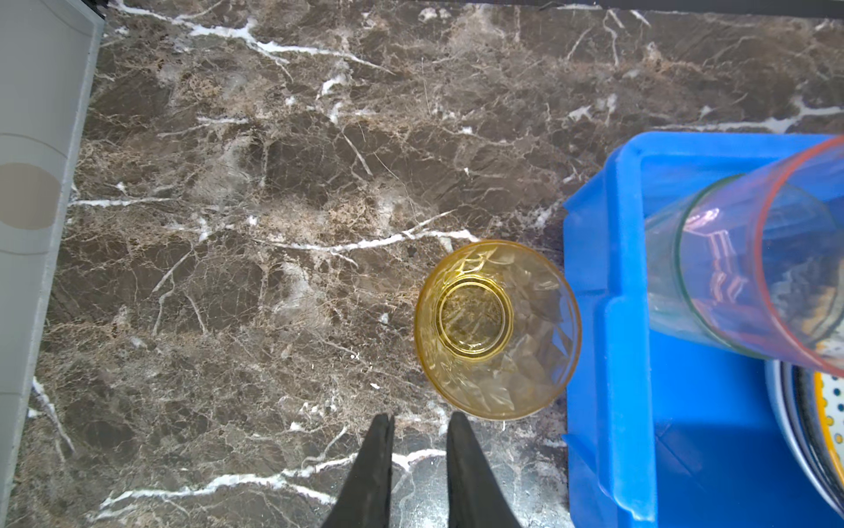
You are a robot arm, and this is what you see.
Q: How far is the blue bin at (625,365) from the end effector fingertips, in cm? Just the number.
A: 10.7
